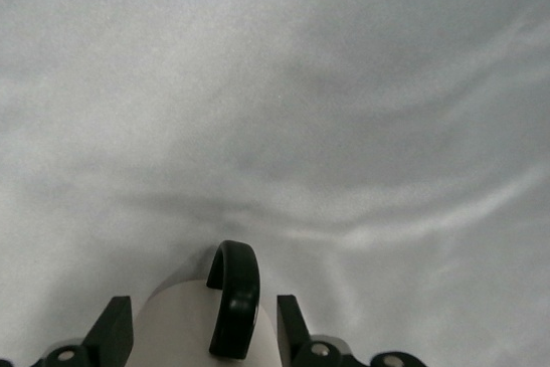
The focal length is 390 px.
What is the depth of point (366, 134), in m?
0.216
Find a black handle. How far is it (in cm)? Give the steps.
Position in the image: (233, 276)
Edge pixels: (233, 241), (233, 358)
Apparent size = 358 - 241 = 117 px
Actual size ≈ 4.8 cm
Distance = focal length × actual size / apparent size = 390 × 4.8 / 117 = 16.0 cm
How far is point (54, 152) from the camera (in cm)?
20.5
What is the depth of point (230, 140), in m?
0.211
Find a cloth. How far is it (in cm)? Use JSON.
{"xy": [133, 98], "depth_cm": 20.2}
